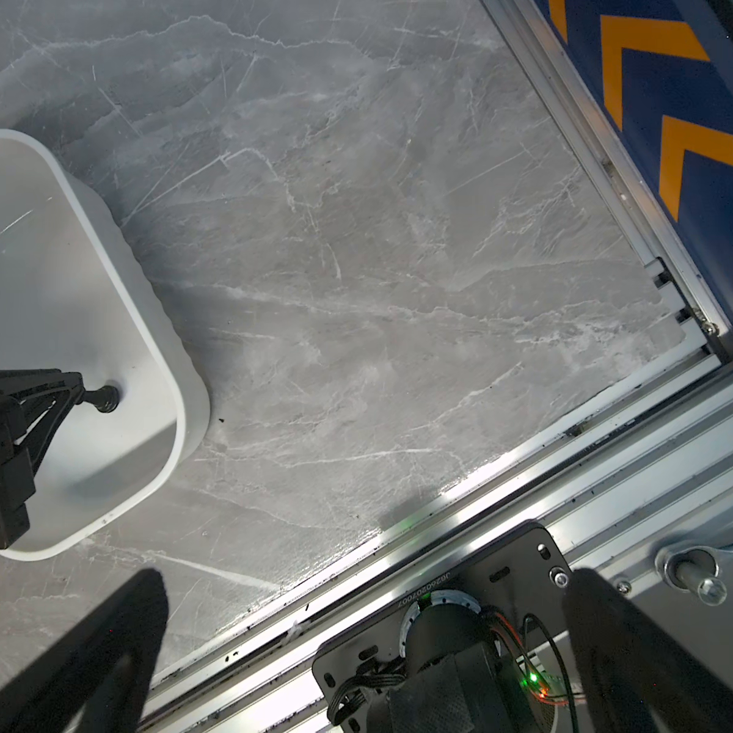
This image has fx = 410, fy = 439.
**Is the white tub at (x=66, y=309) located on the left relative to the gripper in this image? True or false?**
True.

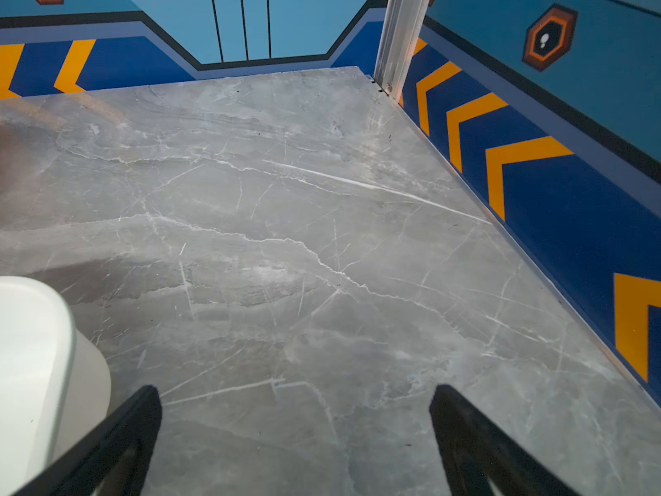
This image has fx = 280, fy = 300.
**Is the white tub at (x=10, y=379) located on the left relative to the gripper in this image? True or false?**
True.

